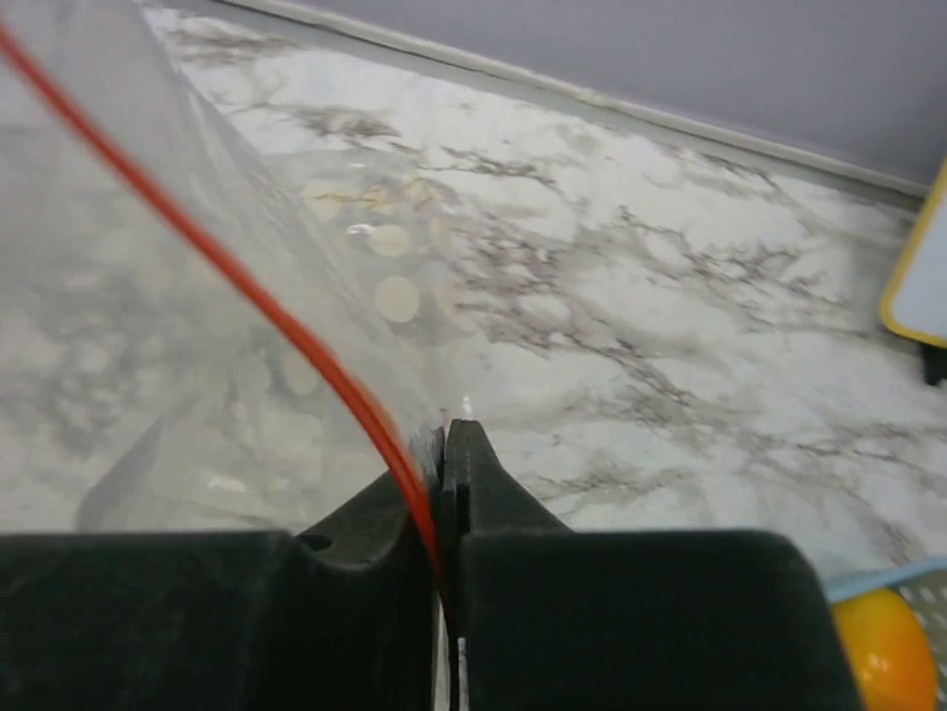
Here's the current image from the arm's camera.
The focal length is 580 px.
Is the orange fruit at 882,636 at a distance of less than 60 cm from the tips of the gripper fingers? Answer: yes
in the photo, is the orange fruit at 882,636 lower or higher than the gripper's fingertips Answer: lower
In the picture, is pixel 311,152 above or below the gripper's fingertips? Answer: above
